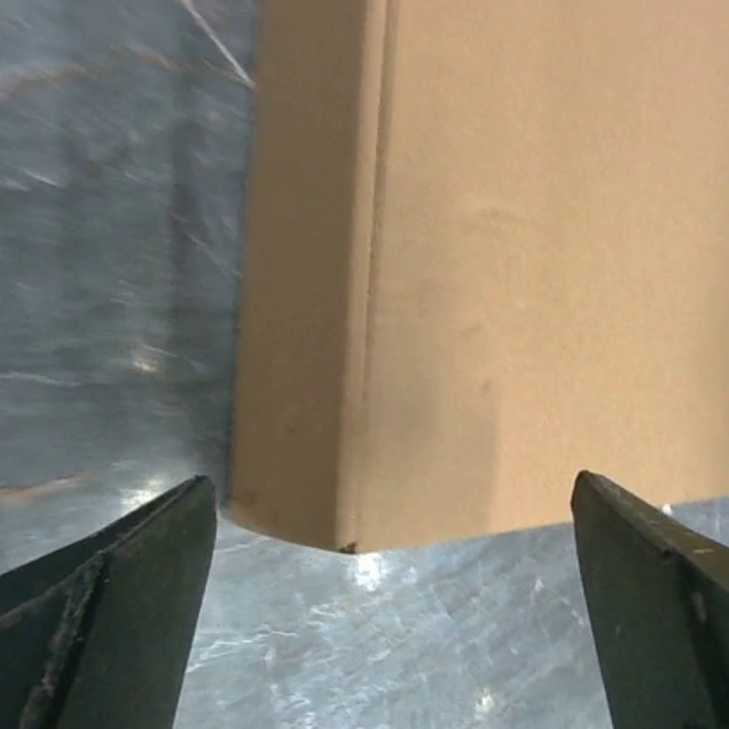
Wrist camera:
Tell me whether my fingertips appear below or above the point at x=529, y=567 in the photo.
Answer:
Above.
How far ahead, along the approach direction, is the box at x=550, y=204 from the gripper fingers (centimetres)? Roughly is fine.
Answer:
8cm.
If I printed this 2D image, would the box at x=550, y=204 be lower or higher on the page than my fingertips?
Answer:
Higher.
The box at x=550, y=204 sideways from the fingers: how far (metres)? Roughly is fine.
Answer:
Right 0.04m.
